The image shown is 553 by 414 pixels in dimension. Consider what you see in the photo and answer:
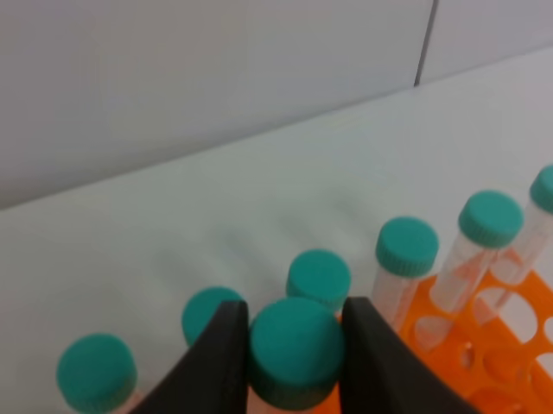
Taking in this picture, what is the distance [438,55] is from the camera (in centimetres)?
44.4

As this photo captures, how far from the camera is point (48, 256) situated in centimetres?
31.5

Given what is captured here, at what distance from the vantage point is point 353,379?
10.0cm

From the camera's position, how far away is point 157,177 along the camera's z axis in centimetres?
36.0

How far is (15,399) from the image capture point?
0.261 m

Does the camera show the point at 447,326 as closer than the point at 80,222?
Yes

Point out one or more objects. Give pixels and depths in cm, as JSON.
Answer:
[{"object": "tube", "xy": [295, 366], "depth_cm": 10.2}]

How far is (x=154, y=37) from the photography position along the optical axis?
31.4 cm

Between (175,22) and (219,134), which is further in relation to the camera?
(219,134)

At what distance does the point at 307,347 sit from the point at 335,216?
0.788 feet

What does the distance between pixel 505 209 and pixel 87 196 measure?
26.3 centimetres

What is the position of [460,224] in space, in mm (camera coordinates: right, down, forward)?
(64, 5, 188)

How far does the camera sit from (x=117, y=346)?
14.4 cm

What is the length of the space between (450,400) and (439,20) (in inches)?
15.70

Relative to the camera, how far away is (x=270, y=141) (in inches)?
15.27

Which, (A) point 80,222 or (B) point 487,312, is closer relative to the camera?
(B) point 487,312

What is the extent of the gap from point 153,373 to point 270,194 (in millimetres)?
138

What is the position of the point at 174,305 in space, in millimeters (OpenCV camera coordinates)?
(-60, 54, 296)
